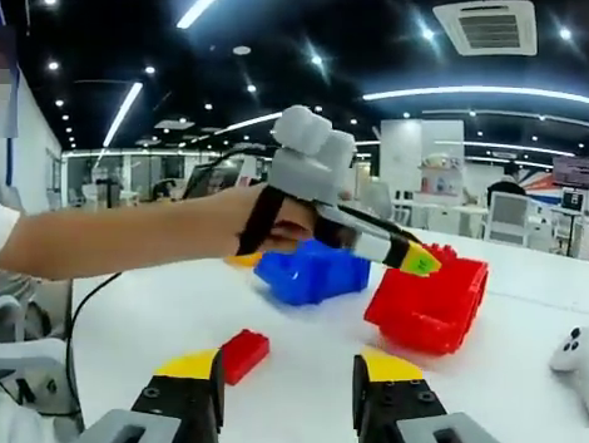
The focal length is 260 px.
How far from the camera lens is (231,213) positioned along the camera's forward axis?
217 mm

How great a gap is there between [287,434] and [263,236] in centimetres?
16.5

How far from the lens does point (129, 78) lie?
3.088 meters

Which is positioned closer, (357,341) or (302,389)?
(302,389)

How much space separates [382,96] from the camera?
386.0 centimetres

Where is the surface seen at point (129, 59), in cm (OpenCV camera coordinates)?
(-220.2, -222.6, 257.0)

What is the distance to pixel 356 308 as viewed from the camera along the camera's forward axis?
357mm

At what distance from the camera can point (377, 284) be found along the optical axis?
0.445 metres

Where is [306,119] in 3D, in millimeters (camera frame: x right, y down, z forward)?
(10, -81, 200)

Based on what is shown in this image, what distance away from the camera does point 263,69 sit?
3.340m

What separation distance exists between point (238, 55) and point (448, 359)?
369.1cm

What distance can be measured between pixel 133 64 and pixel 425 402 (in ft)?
13.711

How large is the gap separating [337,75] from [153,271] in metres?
3.829

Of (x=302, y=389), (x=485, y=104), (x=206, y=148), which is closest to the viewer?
(x=302, y=389)

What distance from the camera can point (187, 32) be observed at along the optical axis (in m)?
2.272

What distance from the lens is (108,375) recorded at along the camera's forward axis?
0.172 m

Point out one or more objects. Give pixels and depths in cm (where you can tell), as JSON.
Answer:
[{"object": "red bin", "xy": [432, 306]}, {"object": "white counter", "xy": [295, 429], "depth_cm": 15.1}]

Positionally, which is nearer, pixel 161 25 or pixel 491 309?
pixel 491 309
